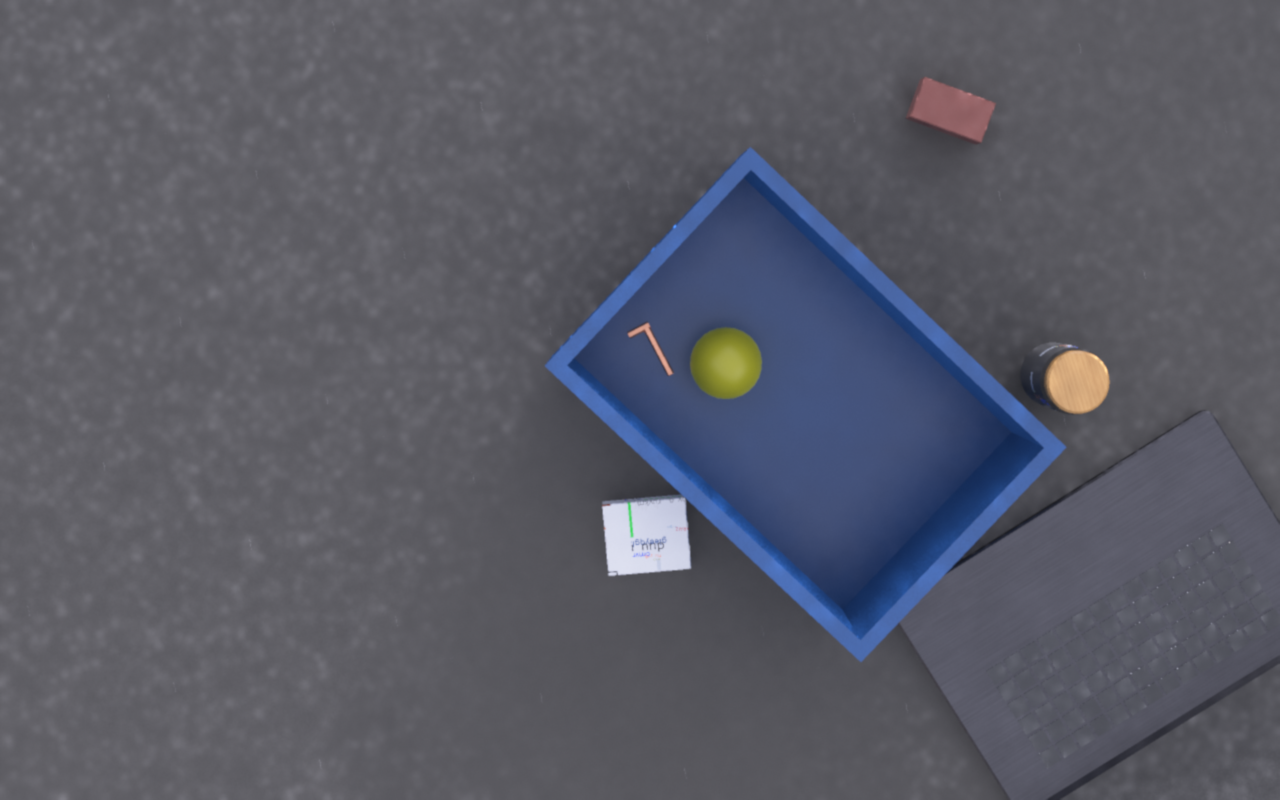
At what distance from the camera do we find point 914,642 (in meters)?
2.108

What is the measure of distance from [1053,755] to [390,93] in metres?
0.887

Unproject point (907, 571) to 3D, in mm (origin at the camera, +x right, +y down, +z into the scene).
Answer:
(242, 155, 2007)

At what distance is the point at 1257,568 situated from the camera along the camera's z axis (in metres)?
2.105

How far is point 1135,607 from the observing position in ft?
6.913

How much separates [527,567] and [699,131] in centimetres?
44.3

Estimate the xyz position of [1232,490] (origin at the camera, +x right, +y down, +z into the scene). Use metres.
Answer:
(0.560, 0.086, 2.100)

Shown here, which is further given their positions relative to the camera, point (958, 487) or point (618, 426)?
point (958, 487)

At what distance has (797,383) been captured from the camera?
2.100m

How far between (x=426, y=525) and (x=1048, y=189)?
66.8 cm

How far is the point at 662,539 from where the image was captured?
2.084 meters

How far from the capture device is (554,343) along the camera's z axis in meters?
2.100

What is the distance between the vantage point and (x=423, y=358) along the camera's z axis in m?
2.100

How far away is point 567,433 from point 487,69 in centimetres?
35.0

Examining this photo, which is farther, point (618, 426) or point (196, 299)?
point (196, 299)

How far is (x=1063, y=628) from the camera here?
6.913 feet
